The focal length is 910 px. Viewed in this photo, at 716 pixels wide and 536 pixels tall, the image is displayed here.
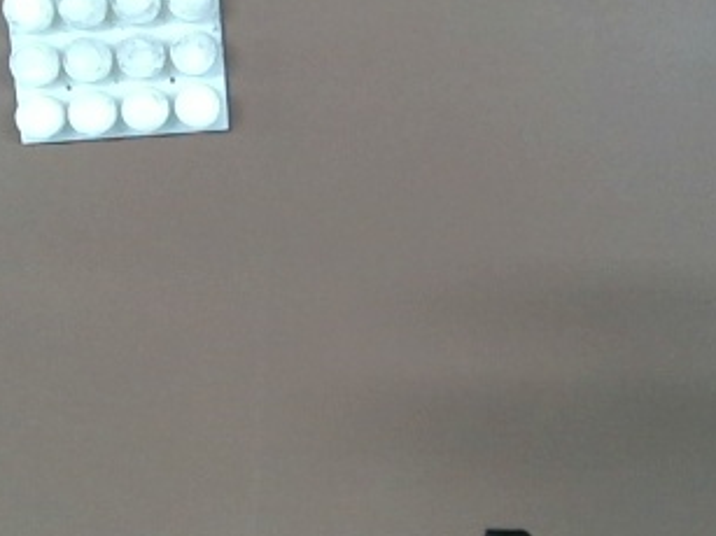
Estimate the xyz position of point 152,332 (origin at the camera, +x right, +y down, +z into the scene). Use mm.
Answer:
(-132, 41, 573)

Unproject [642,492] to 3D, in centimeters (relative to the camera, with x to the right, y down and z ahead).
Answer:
(18.8, 14.9, 62.5)

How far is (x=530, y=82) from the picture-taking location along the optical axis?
559 millimetres

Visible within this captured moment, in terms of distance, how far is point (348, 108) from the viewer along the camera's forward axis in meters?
0.553

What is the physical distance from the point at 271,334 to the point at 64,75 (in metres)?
0.206

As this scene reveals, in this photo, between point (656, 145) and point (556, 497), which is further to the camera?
point (556, 497)

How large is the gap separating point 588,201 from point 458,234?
8.4 centimetres

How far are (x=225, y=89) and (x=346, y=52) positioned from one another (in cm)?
7.7

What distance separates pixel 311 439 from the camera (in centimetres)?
59.7

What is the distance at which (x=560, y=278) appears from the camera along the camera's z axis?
58.8 centimetres

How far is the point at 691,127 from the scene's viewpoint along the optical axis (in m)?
0.574

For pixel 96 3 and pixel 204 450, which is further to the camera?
pixel 204 450

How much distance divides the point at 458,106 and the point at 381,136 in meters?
0.051

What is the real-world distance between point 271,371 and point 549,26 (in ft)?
0.907

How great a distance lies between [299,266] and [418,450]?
14.7 centimetres

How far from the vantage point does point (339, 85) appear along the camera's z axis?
1.804 ft

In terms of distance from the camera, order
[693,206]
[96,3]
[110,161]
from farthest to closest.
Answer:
[693,206]
[110,161]
[96,3]

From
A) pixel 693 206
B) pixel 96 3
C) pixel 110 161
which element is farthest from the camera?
pixel 693 206

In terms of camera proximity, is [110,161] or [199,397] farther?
[199,397]

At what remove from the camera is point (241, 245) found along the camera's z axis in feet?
1.858

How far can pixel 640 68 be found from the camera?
0.563m

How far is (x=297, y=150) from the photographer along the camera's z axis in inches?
21.90

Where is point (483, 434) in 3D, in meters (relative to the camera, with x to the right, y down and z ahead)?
(0.081, 0.109, 0.607)
